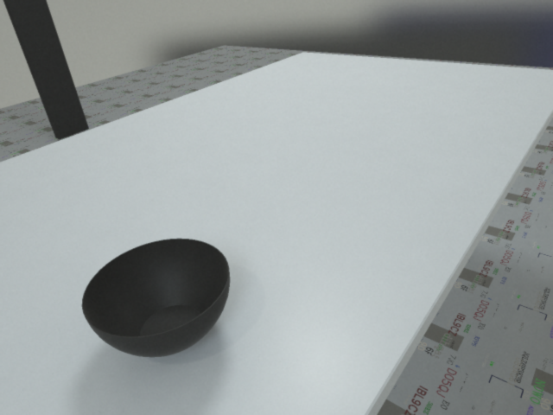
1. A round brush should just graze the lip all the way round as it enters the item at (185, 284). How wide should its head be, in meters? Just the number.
0.144
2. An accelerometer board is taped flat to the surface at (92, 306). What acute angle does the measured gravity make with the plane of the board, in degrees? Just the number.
13
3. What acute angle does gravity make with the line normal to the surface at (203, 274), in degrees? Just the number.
59
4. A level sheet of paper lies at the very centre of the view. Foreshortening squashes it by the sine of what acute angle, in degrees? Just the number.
31
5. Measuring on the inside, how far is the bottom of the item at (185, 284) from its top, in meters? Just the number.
0.069
